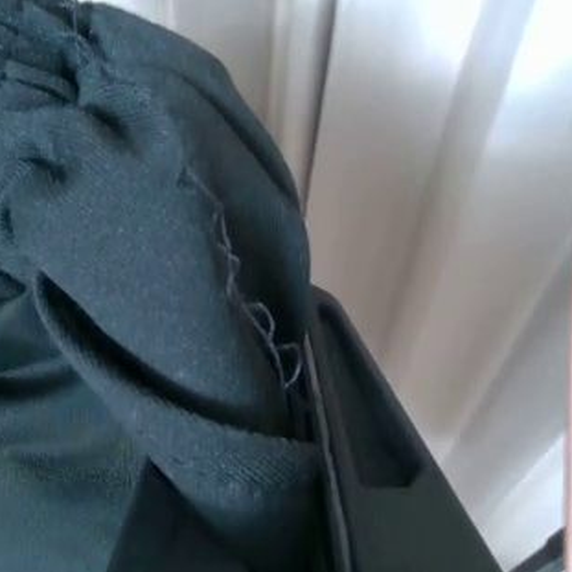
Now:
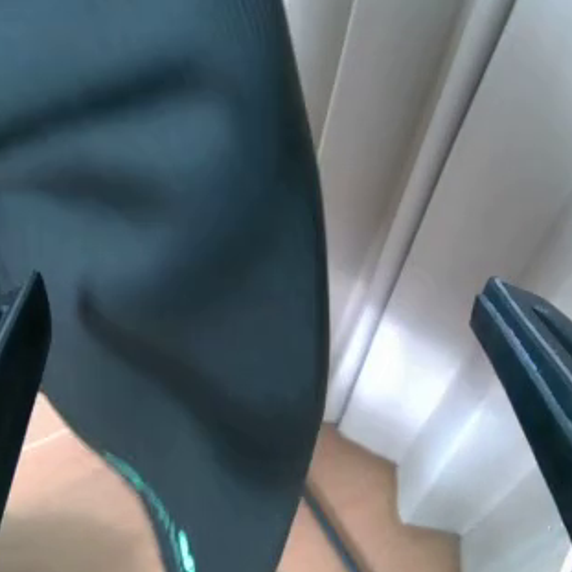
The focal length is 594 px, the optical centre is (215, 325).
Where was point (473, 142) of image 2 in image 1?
[323, 190]
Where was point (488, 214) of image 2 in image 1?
[353, 246]
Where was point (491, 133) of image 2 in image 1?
[336, 180]
